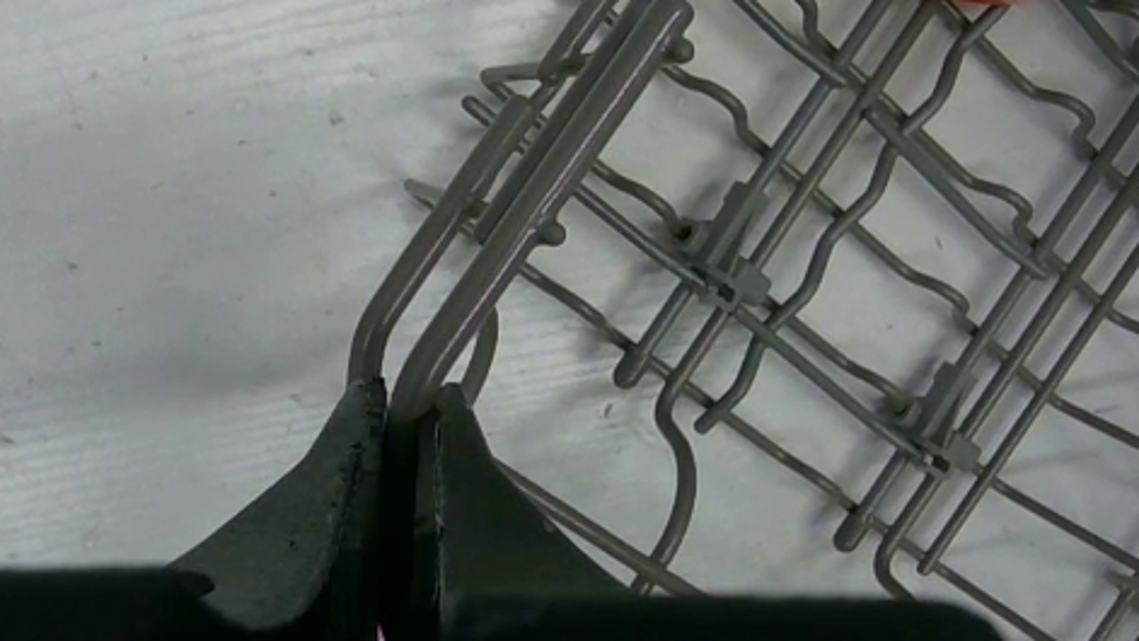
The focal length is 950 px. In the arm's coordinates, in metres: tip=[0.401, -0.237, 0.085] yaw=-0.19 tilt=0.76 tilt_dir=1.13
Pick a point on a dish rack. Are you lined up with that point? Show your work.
Dish rack: pixel (1060, 247)
Spot straight below the gripper: (403, 446)
Offset right in the picture: about 0.194 m
Offset up in the picture: about 0.026 m
Picture right, in the arm's axes = (cos(yaw), sin(yaw)) = (cos(-0.19), sin(-0.19)) = (0.982, -0.189)
Picture up, in the arm's axes = (-sin(yaw), cos(yaw)) = (0.189, 0.982)
Move = offset right * picture right + offset up * picture up = 0.194 * (0.982, -0.189) + 0.026 * (0.189, 0.982) = (0.195, -0.011) m
New position = tip + move = (0.401, -0.237) + (0.195, -0.011) = (0.596, -0.248) m
Distance to move = sqrt(0.195^2 + (-0.011)^2) = 0.195 m
Lined up (within 0.02 m)? 0.195 >= 0.02, so no
